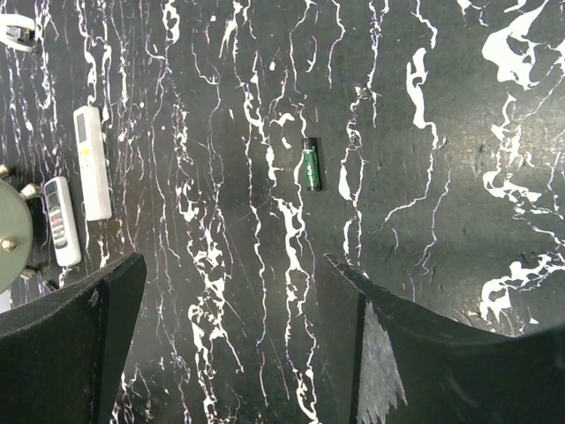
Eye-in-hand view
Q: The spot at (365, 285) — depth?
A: Roughly 4.3 inches
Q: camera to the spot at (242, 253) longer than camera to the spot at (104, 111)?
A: No
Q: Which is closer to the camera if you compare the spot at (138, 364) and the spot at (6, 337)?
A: The spot at (6, 337)
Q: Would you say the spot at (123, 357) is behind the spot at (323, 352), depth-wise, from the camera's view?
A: No
